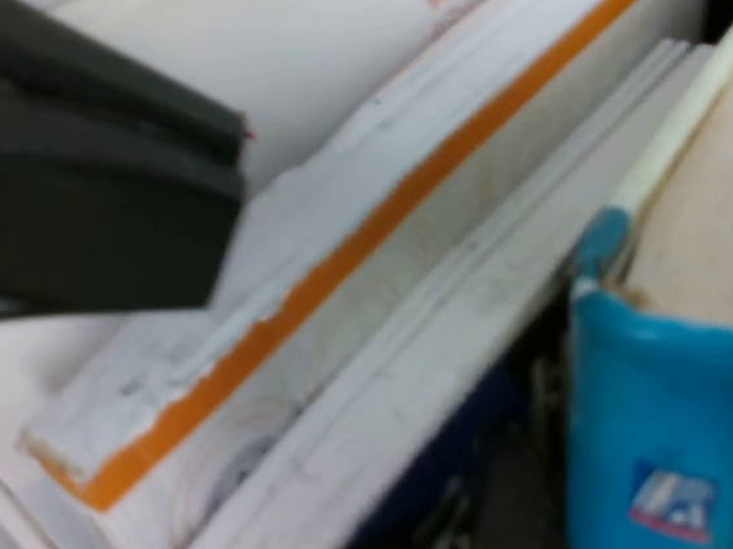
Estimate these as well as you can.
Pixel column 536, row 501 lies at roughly 9 cm from the camera.
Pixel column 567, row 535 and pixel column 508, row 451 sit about 2 cm from each other.
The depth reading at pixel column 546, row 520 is 9 cm.
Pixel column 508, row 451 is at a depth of 11 cm.
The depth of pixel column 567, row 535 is 9 cm.
